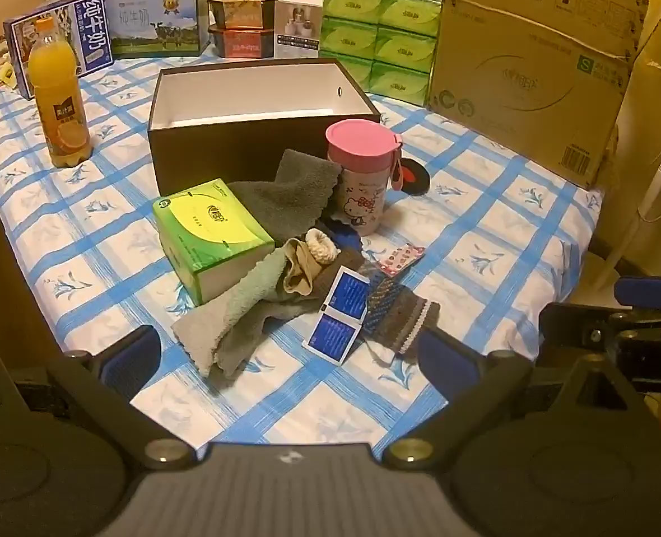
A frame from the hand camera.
**Question:** Between pixel (395,331) and pixel (553,24), how much farther out is the latter (centimetres)? Digits only.
**Answer:** 11.7

**Question:** which is nearer, pixel (66,278) or pixel (419,23)
**Answer:** pixel (66,278)

**Question:** From the camera, how far is pixel (190,113) (centimetres)? Digits only.
**Answer:** 73.9

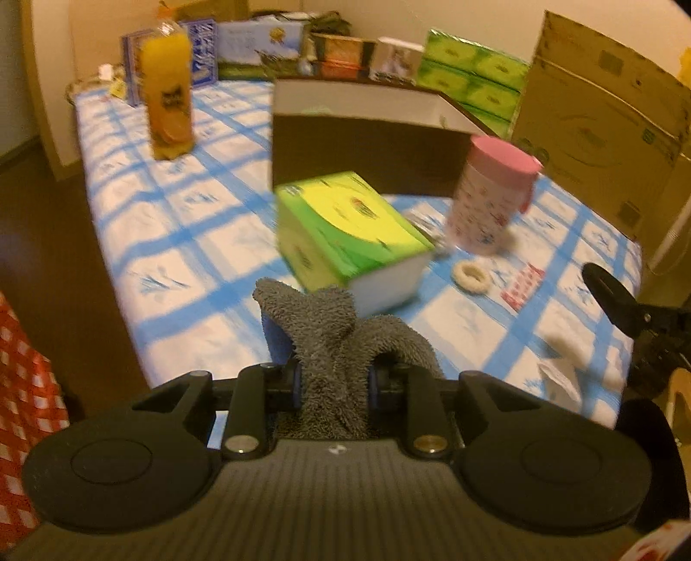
**Question:** Between pixel (160,511) and pixel (488,29), how much farther out is the latter (centimetres)? Digits only.
**Answer:** 87.2

**Question:** which is nearer, pixel (393,71) or pixel (583,142)
**Answer:** pixel (583,142)

**Question:** From the camera, how far is pixel (370,57) (centimetres)? Digits only.
**Answer:** 76.8

